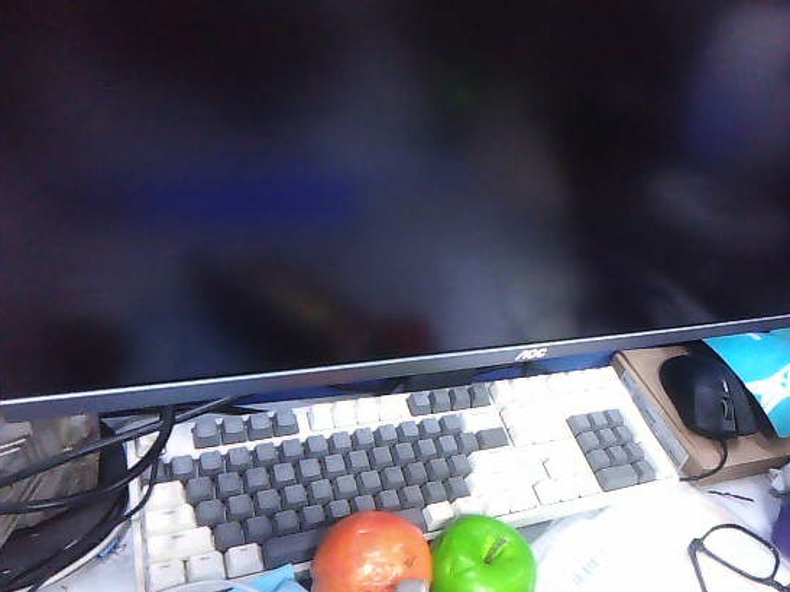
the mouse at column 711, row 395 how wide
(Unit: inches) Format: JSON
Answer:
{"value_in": 3.0}
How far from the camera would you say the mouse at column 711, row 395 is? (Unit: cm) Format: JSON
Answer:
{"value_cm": 66.4}
